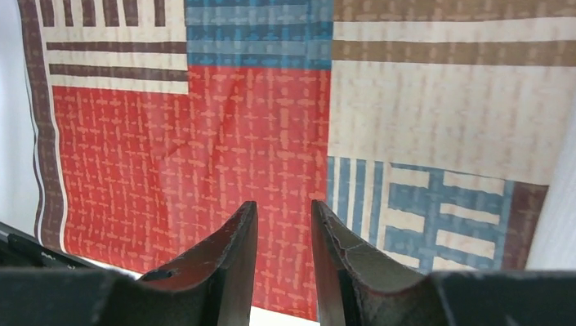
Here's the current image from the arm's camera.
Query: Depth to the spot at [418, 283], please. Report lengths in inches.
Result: In camera coordinates, the spot at [418, 283] has a depth of 1.4 inches.
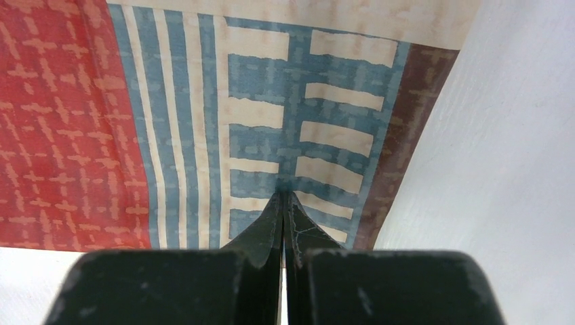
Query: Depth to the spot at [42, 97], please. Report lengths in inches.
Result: In camera coordinates, the spot at [42, 97] has a depth of 4.8 inches.
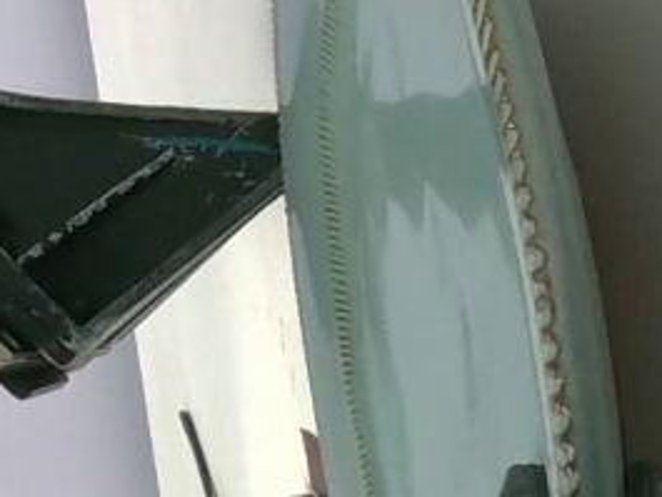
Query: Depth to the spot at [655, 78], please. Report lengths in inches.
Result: In camera coordinates, the spot at [655, 78] has a depth of 6.1 inches.
